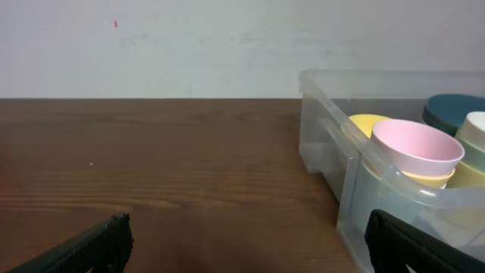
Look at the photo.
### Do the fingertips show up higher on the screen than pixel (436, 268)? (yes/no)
Yes.

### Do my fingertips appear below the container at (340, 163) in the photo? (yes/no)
Yes.

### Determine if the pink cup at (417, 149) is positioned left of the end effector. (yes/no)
No.

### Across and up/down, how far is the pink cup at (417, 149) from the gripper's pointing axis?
Right: 6.8 inches and down: 1.8 inches.

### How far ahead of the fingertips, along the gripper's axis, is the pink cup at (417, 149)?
5.6 inches.

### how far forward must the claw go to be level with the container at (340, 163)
6.7 inches.

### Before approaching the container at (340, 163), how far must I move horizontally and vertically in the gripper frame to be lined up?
Right: 4.4 inches and down: 3.1 inches.

